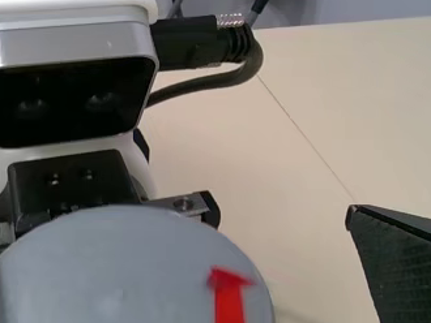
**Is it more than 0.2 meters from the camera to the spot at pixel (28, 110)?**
nope

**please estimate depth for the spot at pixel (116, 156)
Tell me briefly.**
Around 0.157 meters.

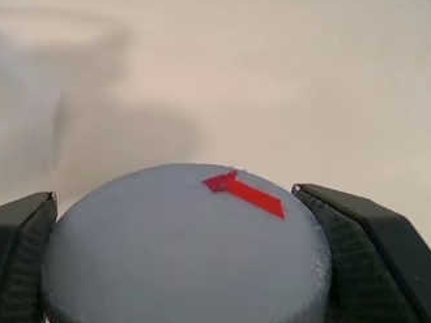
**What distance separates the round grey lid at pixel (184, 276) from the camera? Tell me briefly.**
0.077 meters or so.

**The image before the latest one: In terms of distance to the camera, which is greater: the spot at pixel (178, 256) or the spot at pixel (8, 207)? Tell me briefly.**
the spot at pixel (8, 207)

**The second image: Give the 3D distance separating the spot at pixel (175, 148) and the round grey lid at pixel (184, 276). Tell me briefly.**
Just about 0.213 meters.

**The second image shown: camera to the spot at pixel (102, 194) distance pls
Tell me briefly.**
About 0.096 meters from the camera.

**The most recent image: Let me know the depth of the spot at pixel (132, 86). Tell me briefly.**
It's about 0.327 meters away.

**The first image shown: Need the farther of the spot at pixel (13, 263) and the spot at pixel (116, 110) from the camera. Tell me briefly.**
The spot at pixel (116, 110) lies farther out.

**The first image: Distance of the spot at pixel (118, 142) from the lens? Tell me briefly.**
Looks like 0.159 meters.

